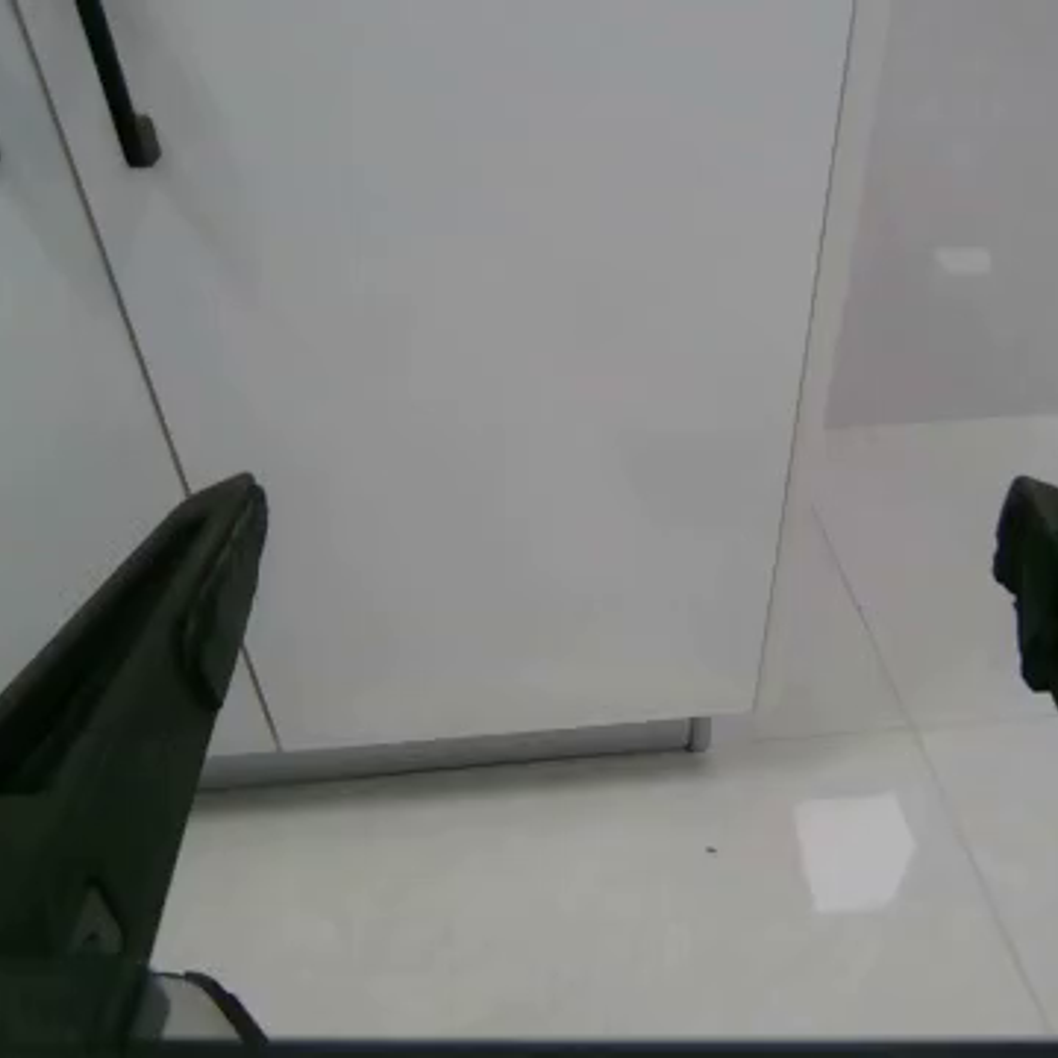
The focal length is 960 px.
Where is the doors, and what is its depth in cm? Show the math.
Location: (459, 324)
Opposite edges: (154, 374), (800, 374)
Apparent span = 800 - 154 = 646 px
Physical span ≈ 37.5 cm
Depth = focal length * physical span / apparent span = 960 * 37.5 / 646 = 55.7 cm
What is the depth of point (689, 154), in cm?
48.6
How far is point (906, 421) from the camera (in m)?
1.27
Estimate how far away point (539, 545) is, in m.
0.65
